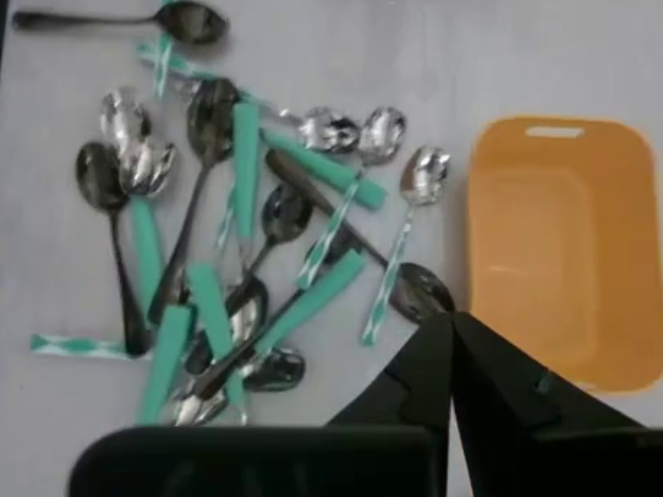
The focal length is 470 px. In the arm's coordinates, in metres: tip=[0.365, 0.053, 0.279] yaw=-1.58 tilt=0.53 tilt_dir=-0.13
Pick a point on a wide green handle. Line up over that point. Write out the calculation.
Wide green handle: pixel (324, 168)
Going straight down, the gripper lands at: (389, 328)
Error right in the picture ≈ -0.056 m
Error up in the picture ≈ 0.131 m
Picture right, in the arm's axes = (cos(yaw), sin(yaw)) = (cos(-1.58), sin(-1.58)) = (-0.009, -1.000)
Picture up, in the arm's axes = (-sin(yaw), cos(yaw)) = (1.000, -0.009)
Move = error right × picture right + error up × picture up = -0.056 × (-0.009, -1.000) + 0.131 × (1.000, -0.009) = (0.132, 0.055) m
Target = tip + move = (0.365, 0.053) + (0.132, 0.055) = (0.497, 0.108) m
Distance to move = √(0.132² + 0.055²) = 0.143 m
Lined up already (within 0.02 m)? 0.143 ≥ 0.02, so no
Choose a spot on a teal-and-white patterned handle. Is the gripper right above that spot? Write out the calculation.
Teal-and-white patterned handle: pixel (379, 311)
Going straight down, the gripper lands at: (389, 328)
Error right in the picture ≈ -0.009 m
Error up in the picture ≈ 0.014 m
Picture right, in the arm's axes = (cos(yaw), sin(yaw)) = (cos(-1.58), sin(-1.58)) = (-0.009, -1.000)
Picture up, in the arm's axes = (-sin(yaw), cos(yaw)) = (1.000, -0.009)
Move = error right × picture right + error up × picture up = -0.009 × (-0.009, -1.000) + 0.014 × (1.000, -0.009) = (0.014, 0.009) m
Target = tip + move = (0.365, 0.053) + (0.014, 0.009) = (0.379, 0.062) m
Distance to move = √(0.014² + 0.009²) = 0.017 m
Lined up (within 0.02 m)? 0.017 < 0.02, so yes
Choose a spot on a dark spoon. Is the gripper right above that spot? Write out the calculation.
Dark spoon: pixel (195, 25)
Going straight down, the gripper lands at: (389, 328)
Error right in the picture ≈ -0.167 m
Error up in the picture ≈ 0.249 m
Picture right, in the arm's axes = (cos(yaw), sin(yaw)) = (cos(-1.58), sin(-1.58)) = (-0.009, -1.000)
Picture up, in the arm's axes = (-sin(yaw), cos(yaw)) = (1.000, -0.009)
Move = error right × picture right + error up × picture up = -0.167 × (-0.009, -1.000) + 0.249 × (1.000, -0.009) = (0.251, 0.165) m
Target = tip + move = (0.365, 0.053) + (0.251, 0.165) = (0.616, 0.218) m
Distance to move = √(0.251² + 0.165²) = 0.300 m
Lined up (within 0.02 m)? 0.300 ≥ 0.02, so no
